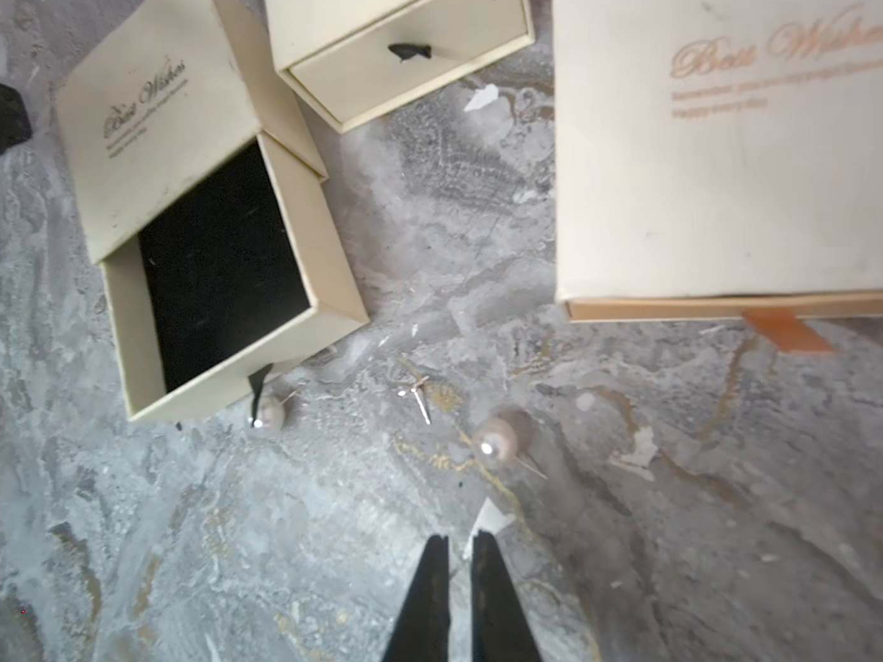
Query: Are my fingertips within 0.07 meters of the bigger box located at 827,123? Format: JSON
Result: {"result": false}
